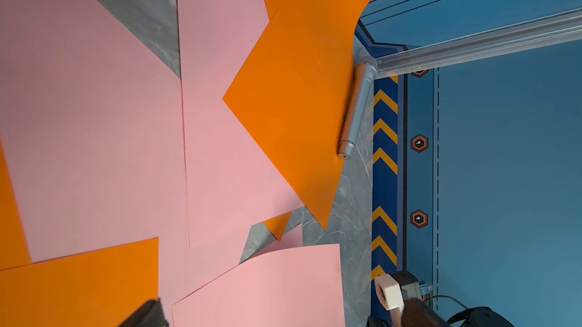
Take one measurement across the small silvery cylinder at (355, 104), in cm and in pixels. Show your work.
Actual span ~ 22.8 cm
Edges: (339, 157), (370, 56)
Span in pixels = sqrt((370 - 339)**2 + (157 - 56)**2) = 106 px
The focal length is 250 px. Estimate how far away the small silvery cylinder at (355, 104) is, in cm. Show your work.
Distance from the camera = focal length * actual span / span in pixels = 250 * 22.8 / 106 = 53.8 cm
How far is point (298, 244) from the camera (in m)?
0.379
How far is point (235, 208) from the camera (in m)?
0.275
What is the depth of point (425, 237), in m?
0.682
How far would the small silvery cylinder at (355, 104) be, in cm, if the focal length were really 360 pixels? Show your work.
Distance from the camera = focal length * actual span / span in pixels = 360 * 22.8 / 106 = 77.4 cm
